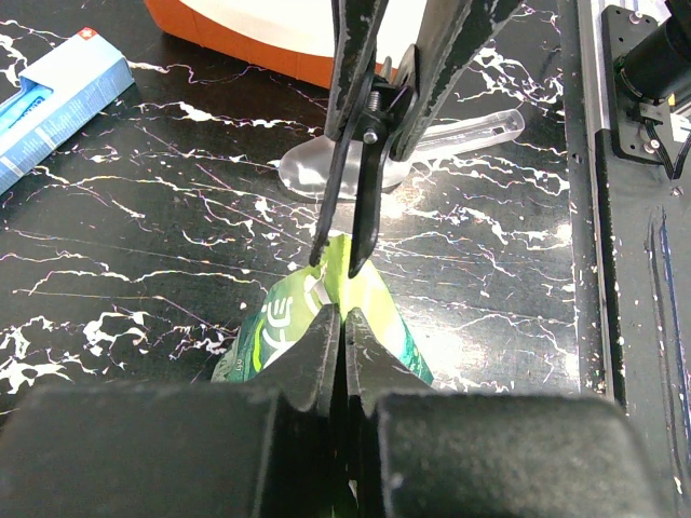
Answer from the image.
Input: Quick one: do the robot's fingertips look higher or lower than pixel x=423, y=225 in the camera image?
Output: Lower
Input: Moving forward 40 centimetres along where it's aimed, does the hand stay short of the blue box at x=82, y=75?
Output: Nope
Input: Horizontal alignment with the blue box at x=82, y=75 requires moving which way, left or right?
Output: left
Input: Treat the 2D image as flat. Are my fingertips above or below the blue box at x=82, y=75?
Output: Below
